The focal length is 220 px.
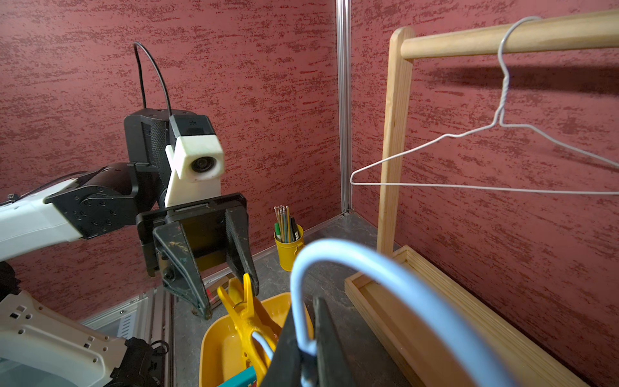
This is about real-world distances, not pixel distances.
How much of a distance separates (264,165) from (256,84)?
0.767ft

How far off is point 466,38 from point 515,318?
578mm

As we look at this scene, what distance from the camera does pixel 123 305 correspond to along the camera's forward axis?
670 millimetres

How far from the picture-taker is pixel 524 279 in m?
0.458

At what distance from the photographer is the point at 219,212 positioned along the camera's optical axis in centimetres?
21.8

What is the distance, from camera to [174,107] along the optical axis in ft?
1.818

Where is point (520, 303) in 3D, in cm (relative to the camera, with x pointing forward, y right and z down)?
(48.0, 47.6, 23.6)

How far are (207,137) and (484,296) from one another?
2.345 feet

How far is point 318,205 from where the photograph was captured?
36.49 inches

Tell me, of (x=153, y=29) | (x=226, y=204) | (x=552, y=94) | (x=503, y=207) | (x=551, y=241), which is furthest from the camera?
(x=153, y=29)

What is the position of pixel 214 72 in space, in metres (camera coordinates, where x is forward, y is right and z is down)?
(0.569, -0.238, -0.286)

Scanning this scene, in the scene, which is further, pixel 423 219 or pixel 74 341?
pixel 423 219

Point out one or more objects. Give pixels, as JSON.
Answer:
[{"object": "pale blue hanger", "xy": [368, 264]}]

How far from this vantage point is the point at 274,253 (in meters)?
0.786

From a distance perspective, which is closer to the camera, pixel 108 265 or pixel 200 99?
pixel 200 99

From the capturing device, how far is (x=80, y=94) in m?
0.466

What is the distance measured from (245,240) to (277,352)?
0.477 feet

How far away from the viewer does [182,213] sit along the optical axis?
0.207 meters
